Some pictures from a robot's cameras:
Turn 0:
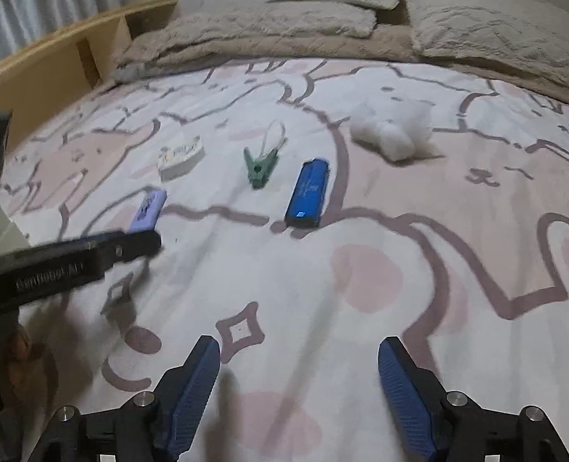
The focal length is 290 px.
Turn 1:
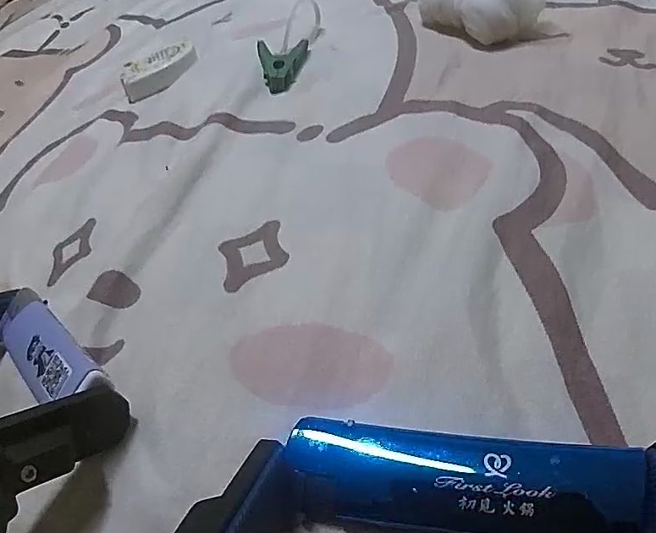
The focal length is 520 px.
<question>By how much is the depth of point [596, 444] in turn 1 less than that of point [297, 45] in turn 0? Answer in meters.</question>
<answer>0.503 m</answer>
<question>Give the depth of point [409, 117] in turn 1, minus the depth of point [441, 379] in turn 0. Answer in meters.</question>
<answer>0.127 m</answer>
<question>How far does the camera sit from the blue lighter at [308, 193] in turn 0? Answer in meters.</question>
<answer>approximately 0.214 m</answer>
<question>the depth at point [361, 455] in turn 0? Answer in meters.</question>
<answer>approximately 0.088 m</answer>
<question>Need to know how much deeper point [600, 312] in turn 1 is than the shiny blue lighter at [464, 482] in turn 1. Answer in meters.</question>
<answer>approximately 0.037 m</answer>
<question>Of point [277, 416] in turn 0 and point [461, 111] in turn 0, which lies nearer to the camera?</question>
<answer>point [277, 416] in turn 0</answer>
